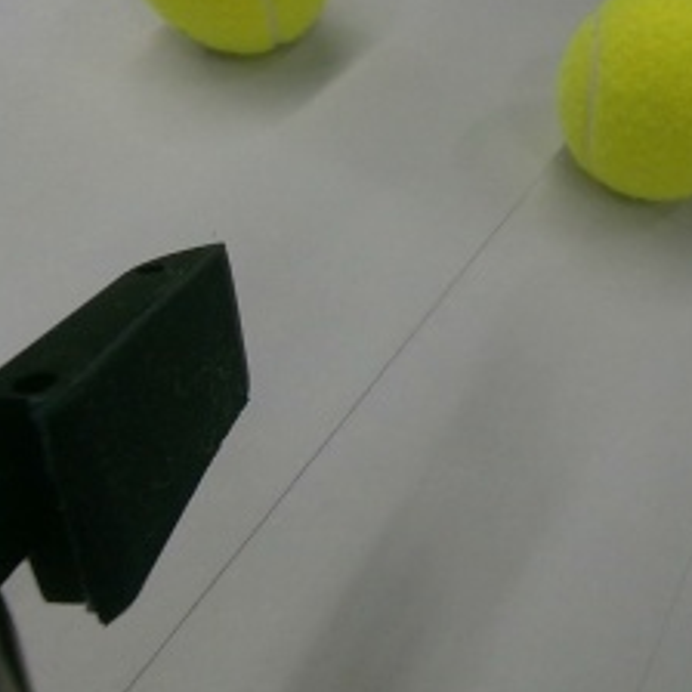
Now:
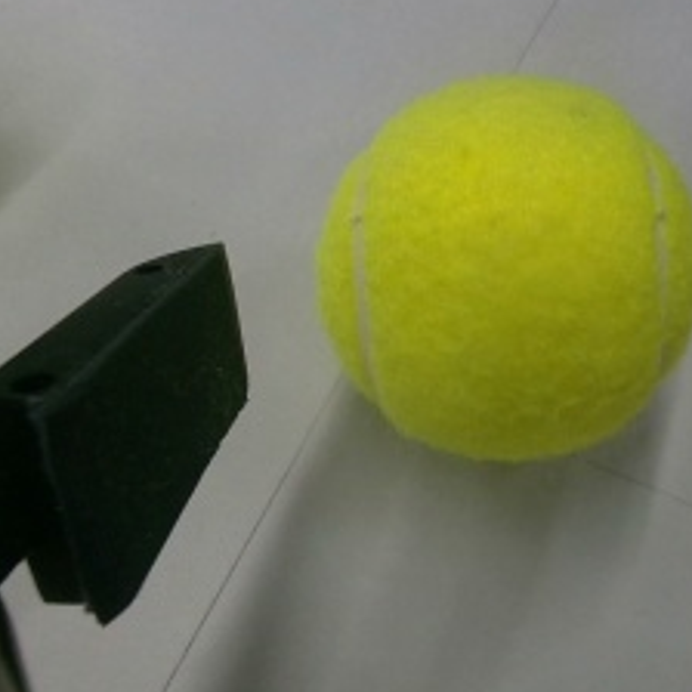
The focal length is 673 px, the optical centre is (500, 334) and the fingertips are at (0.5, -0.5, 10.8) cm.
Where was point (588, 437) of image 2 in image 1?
out of view
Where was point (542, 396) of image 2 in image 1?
[675, 151]
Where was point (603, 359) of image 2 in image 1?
out of view
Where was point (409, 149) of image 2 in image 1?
out of view
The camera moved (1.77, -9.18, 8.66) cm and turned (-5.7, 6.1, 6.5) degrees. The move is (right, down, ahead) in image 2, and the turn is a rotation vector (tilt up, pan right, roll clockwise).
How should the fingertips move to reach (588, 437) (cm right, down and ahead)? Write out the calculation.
In image 1: out of view, so can't triangulate
Depth by eye ~ 10.6 cm
Right of the camera = (x - centre x) * depth / focal length = (588 - 500) * 10.6 / 673 = 1.4 cm
Down from the camera = (y - centre y) * depth / focal length = (437 - 334) * 10.6 / 673 = 1.6 cm
Offset = (right, down, depth) - fingertips = (1.4, 1.6, 10.6) - (0.5, -0.5, 10.8) = (0.9, 2.1, -0.2) cm
Between the fingers? no
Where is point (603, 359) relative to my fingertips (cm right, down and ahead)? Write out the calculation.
In image 1: out of view, so can't triangulate
Depth by eye ~ 9.5 cm
Right of the camera = (x - centre x) * depth / focal length = (603 - 500) * 9.5 / 673 = 1.5 cm
Down from the camera = (y - centre y) * depth / focal length = (359 - 334) * 9.5 / 673 = 0.4 cm
Offset = (right, down, depth) - fingertips = (1.5, 0.4, 9.5) - (0.5, -0.5, 10.8) = (1.0, 0.9, -1.3) cm
Between the fingers? yes
